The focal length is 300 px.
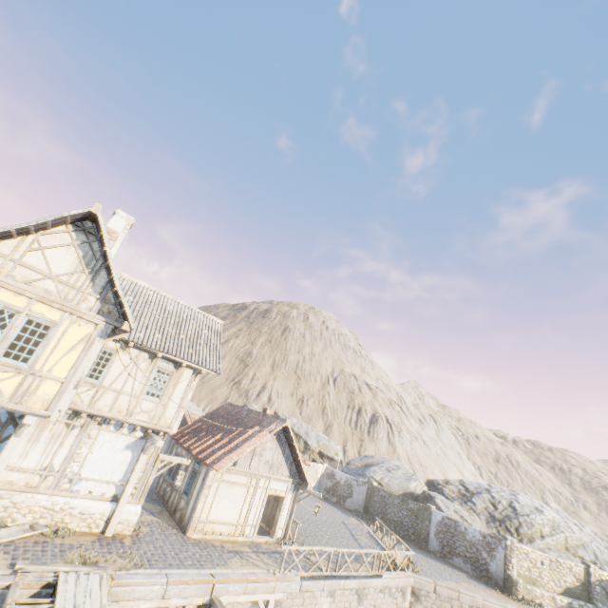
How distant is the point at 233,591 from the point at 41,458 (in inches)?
339

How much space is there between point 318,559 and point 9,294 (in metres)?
16.0

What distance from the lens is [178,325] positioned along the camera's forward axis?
1508cm

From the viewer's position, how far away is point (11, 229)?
8055 mm

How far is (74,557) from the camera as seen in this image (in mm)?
9453

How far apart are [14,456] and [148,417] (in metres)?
4.27

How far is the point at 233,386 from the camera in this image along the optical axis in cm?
6291

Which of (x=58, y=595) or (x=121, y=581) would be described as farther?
(x=121, y=581)

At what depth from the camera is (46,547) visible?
9.88 metres

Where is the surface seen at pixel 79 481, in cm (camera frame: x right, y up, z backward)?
(-871, -687, -1178)

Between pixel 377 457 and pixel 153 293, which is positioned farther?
pixel 377 457

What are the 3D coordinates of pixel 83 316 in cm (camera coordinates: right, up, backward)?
(-685, -40, -942)

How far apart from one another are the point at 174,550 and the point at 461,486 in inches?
1333

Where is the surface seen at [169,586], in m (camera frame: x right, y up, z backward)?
(-4.41, -9.27, -9.97)

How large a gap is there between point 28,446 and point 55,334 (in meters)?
5.39

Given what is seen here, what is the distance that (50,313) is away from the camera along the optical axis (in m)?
8.99

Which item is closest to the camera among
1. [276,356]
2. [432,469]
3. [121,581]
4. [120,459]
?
[121,581]

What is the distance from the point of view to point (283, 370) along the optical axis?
72.9 metres

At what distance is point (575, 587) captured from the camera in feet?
70.0

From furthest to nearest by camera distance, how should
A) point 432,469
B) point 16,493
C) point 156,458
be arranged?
1. point 432,469
2. point 156,458
3. point 16,493

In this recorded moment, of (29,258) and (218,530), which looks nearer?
(29,258)

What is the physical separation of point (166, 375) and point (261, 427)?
6.19m

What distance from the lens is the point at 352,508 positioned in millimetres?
31328
